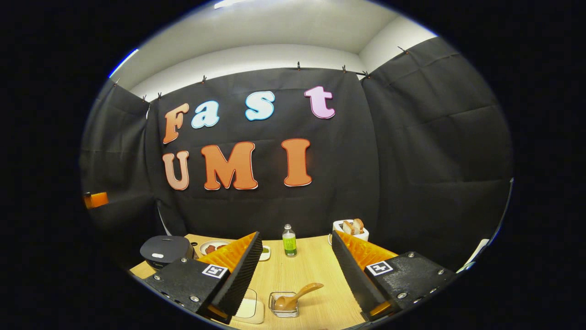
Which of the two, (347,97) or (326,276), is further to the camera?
(347,97)

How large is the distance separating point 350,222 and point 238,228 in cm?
69.9

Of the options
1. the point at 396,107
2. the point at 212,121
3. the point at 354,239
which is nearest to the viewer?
the point at 354,239

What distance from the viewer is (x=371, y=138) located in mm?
899

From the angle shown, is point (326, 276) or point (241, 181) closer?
point (326, 276)

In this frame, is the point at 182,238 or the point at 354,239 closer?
the point at 354,239

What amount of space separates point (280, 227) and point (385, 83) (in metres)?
1.366

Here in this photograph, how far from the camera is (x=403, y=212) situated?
66.4cm

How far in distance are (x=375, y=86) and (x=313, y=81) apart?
19.29 inches

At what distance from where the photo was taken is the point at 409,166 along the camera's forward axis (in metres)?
0.653

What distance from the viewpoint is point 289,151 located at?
86.5 cm

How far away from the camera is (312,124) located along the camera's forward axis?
87.9 cm

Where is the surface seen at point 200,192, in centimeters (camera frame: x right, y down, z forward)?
(-63.2, 18.5, 83.0)

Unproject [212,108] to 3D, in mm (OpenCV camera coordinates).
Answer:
(-584, -482, 837)

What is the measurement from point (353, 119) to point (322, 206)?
0.692m

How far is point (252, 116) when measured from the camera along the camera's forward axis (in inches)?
33.49

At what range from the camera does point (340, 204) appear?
888mm

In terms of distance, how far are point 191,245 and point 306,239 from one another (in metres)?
0.639

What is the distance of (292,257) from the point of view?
1.932 feet

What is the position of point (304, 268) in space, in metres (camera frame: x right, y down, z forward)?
(0.045, 0.493, 0.492)

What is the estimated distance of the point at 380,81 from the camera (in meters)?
0.767

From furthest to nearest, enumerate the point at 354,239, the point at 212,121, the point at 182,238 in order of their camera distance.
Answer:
the point at 212,121 > the point at 182,238 > the point at 354,239

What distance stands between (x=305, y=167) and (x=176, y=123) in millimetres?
1070
